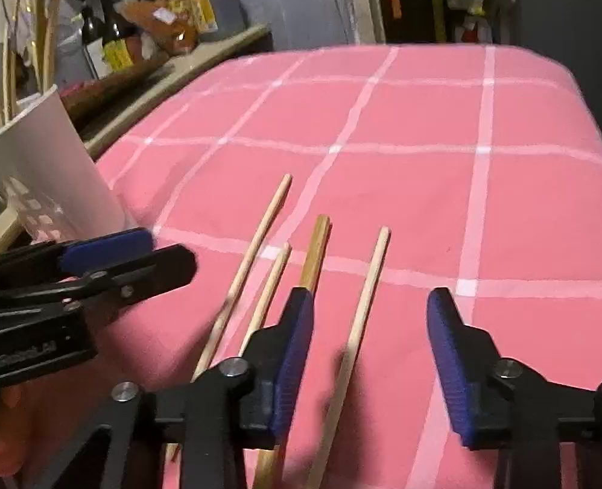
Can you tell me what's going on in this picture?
Black gripper fingers reach over a table where four thin wooden sticks lie on a checked cloth, with a cup of more sticks at the left and bottles in the background.
Estimate the camera's range to the white perforated utensil cup near (48, 173). [centimetres] A rough figure will do. Just the number.
18
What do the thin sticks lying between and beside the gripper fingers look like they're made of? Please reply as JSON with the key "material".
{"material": "wood"}
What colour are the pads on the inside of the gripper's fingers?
Blue-purple
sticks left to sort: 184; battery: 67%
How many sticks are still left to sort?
There are 184 sticks left to sort.
